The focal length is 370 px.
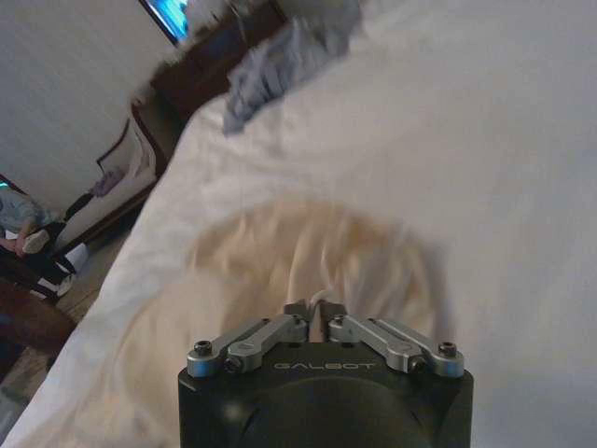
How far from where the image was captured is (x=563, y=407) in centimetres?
19.5

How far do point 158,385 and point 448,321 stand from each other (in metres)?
0.231

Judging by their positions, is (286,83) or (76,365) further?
(286,83)

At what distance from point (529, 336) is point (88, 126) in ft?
12.947

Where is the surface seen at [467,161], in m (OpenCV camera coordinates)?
(0.176, -0.066, 0.368)

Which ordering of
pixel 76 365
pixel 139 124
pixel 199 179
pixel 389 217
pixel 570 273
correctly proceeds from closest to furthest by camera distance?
1. pixel 570 273
2. pixel 389 217
3. pixel 76 365
4. pixel 199 179
5. pixel 139 124

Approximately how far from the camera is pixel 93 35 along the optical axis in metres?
3.000

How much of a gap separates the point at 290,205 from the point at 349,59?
635 millimetres

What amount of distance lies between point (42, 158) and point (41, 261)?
1.170 meters

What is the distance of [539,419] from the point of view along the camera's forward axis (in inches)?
7.76

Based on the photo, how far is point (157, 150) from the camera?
9.435ft

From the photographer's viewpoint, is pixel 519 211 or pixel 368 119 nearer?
pixel 519 211

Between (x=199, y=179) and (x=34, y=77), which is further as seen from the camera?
(x=34, y=77)

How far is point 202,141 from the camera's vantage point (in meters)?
1.196

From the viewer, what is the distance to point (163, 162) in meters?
2.920

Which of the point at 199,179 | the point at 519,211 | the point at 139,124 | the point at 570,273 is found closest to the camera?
the point at 570,273

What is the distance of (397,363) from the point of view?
0.410 ft

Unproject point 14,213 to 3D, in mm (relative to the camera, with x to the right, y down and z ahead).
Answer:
(-2402, -118, 3117)

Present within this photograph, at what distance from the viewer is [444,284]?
28.9 cm

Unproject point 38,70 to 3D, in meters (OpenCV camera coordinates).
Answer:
(-2.205, -1.353, 3.134)

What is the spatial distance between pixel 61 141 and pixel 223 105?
2874 millimetres

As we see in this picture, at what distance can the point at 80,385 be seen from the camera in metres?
0.494

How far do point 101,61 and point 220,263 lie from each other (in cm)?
350.1
